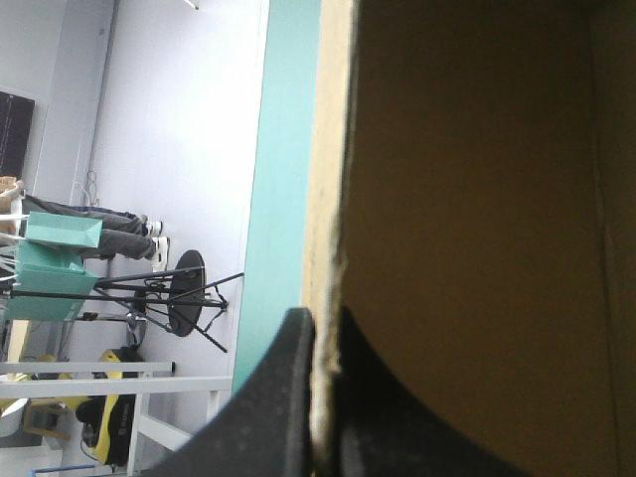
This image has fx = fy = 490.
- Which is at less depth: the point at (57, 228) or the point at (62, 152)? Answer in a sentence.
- Pretty sure it's the point at (57, 228).
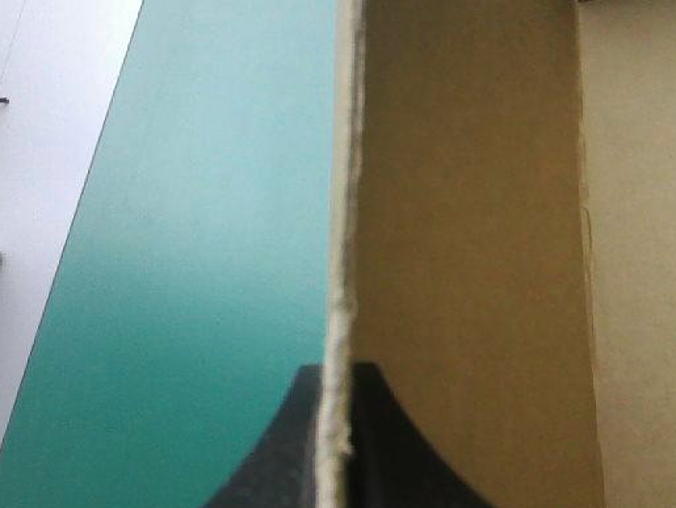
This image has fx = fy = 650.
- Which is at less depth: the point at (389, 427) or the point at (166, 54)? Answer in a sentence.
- Pretty sure it's the point at (389, 427).
